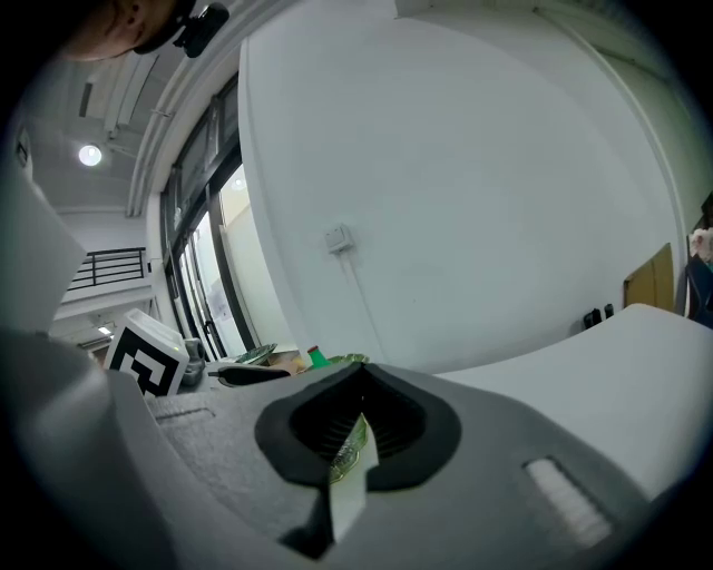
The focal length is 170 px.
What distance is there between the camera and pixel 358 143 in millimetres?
511

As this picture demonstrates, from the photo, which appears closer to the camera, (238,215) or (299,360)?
(299,360)

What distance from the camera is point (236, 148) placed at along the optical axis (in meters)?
1.05

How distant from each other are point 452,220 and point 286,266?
64.6 cm

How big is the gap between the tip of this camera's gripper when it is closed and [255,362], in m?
0.25

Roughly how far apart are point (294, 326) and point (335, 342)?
0.643ft

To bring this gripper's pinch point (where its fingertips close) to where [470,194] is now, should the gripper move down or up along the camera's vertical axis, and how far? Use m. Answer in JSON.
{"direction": "up", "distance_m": 0.317}

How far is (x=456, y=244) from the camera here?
462 mm

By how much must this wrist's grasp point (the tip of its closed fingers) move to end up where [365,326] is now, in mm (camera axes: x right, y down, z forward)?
(26, 112, 494)

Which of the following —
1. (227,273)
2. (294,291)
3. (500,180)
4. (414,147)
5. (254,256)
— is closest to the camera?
(500,180)

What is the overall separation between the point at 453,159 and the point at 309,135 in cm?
58.4

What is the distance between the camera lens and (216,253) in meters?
1.28

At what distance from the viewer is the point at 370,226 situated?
21.51 inches

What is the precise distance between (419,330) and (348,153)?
0.68 metres

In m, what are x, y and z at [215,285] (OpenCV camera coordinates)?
(-1.529, 0.043, 1.450)

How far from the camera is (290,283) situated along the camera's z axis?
0.69 meters

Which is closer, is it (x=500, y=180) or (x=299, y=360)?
(x=500, y=180)

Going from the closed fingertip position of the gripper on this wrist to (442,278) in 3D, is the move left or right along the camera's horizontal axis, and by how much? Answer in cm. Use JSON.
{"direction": "right", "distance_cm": 25.9}

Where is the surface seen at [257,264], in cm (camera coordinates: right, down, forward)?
(-80.8, -13.4, 120.0)

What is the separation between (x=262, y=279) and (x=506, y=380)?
57.20 inches

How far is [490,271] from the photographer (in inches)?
17.08

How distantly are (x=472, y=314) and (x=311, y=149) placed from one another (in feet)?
2.81

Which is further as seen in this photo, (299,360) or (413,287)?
(299,360)

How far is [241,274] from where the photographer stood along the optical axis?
1313 millimetres

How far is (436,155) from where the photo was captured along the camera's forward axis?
43.6 centimetres

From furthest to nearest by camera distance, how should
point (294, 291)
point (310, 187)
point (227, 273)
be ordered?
point (227, 273) > point (294, 291) > point (310, 187)

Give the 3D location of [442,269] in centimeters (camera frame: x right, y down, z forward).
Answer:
(25.1, -3.5, 48.6)
